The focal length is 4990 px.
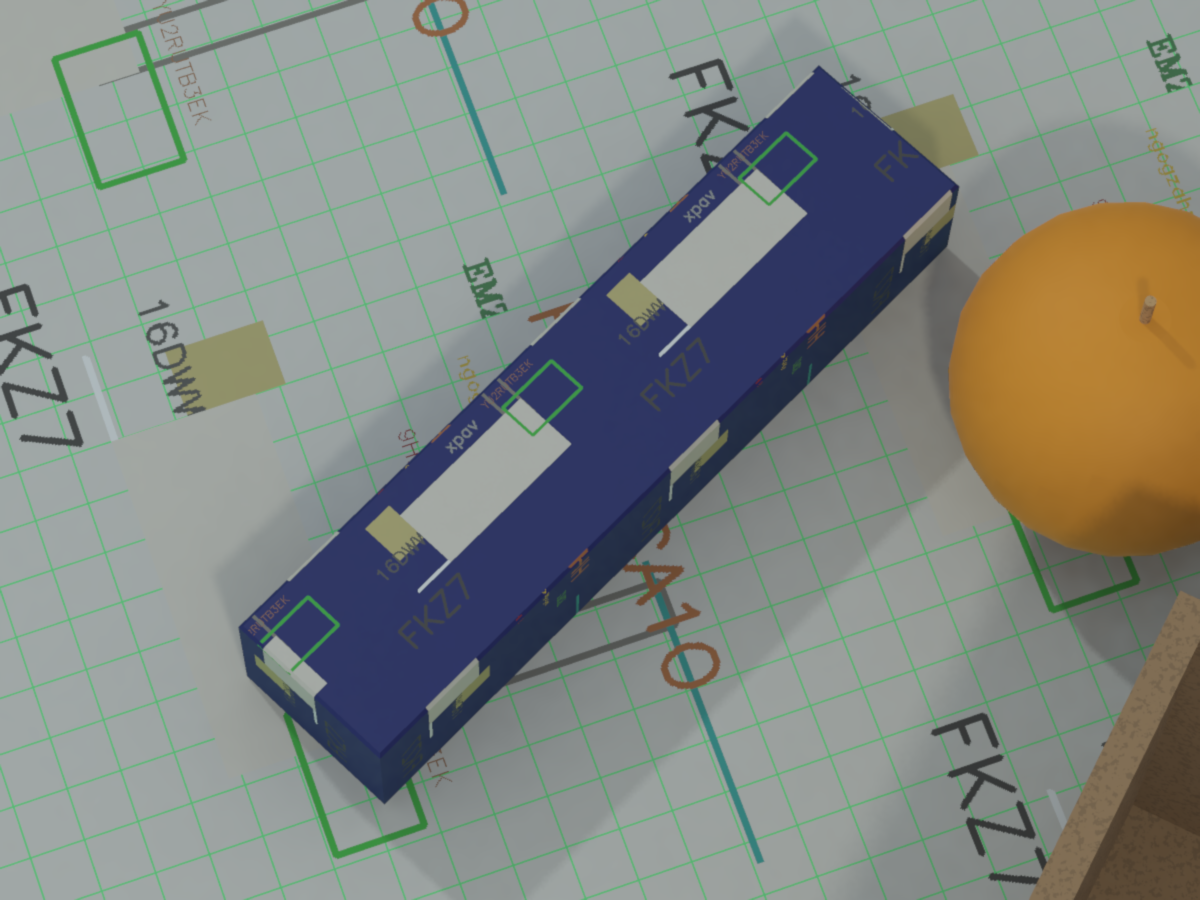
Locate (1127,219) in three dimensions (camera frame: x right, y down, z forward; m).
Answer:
(0.114, -0.050, 1.081)

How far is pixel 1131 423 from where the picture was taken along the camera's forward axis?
1.062 m

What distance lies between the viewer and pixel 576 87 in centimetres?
116.0

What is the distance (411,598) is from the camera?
1078 mm

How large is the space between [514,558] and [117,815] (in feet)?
0.347

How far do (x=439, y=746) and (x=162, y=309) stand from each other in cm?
12.3

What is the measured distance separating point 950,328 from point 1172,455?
9.2cm

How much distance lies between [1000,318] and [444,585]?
133mm

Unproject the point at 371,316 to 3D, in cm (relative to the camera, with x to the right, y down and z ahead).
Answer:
(-5.2, -3.1, 114.0)

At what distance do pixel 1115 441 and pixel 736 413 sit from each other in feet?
0.289

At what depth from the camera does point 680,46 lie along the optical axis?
3.819ft

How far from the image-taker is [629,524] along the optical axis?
3.589 ft

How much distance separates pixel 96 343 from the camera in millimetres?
1136

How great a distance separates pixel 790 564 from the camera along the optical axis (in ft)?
3.675

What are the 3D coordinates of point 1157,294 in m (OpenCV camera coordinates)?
(0.119, -0.033, 1.066)

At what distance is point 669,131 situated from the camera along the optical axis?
1.156 m

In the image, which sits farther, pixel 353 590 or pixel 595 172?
pixel 595 172

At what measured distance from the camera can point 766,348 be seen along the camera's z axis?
1099mm
